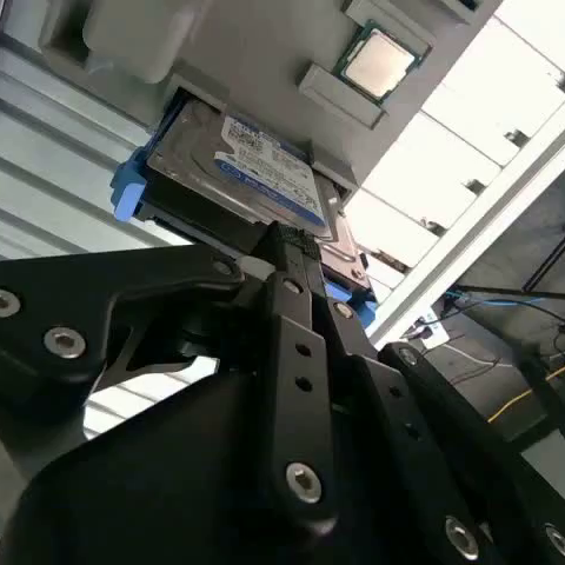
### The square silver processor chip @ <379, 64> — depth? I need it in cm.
Estimated at 27.1cm.

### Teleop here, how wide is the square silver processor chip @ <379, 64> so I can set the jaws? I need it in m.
Best guess: 0.034m.

